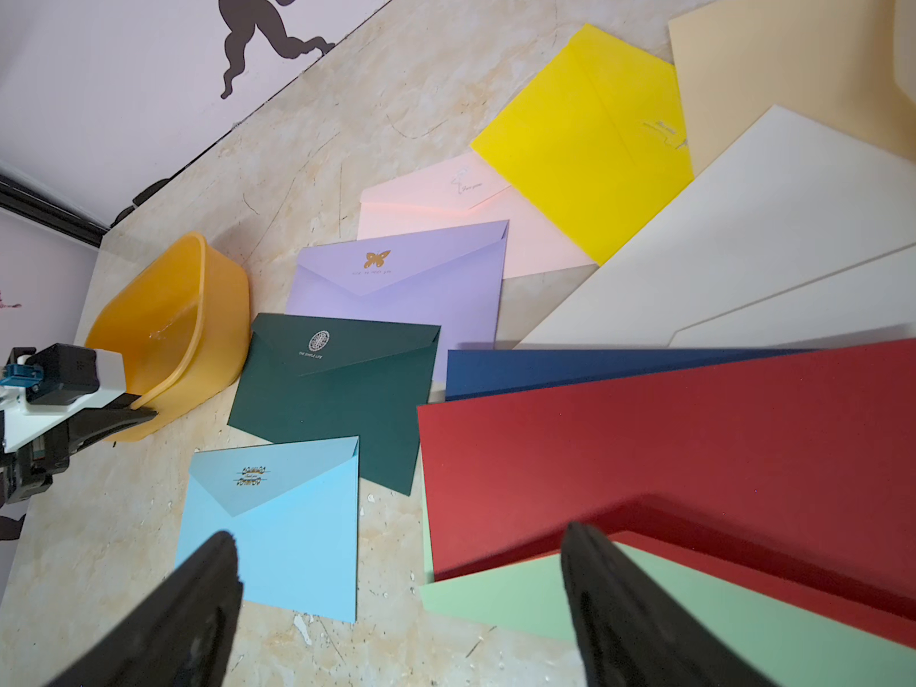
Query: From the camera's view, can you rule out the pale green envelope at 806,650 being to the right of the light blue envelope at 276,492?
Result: no
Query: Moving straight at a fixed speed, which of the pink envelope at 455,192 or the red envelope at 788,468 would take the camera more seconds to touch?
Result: the pink envelope
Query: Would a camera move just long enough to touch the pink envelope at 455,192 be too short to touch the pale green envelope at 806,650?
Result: no
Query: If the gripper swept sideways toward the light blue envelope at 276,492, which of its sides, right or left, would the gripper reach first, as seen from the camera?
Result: right
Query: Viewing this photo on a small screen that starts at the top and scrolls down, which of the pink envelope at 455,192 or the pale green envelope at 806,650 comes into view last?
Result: the pale green envelope
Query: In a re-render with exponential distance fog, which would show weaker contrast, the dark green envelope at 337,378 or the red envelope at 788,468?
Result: the dark green envelope
